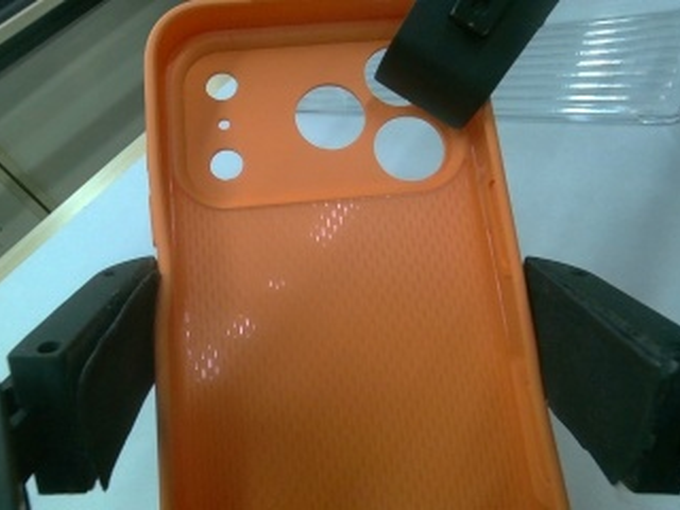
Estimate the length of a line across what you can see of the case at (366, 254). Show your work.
Actual span ~ 6.8 cm
Opposite edges: (160, 263), (517, 249)
Span in the image = sqrt((517 - 160)**2 + (263 - 249)**2) = 357 px
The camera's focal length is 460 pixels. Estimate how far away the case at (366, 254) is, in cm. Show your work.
Distance from the camera = focal length * actual span / span in the image = 460 * 6.8 / 357 = 8.8 cm
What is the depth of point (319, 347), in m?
0.09
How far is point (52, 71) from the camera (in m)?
1.31
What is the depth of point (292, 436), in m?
0.09
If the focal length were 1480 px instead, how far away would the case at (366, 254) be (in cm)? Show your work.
Distance from the camera = focal length * actual span / span in the image = 1480 * 6.8 / 357 = 28.2 cm
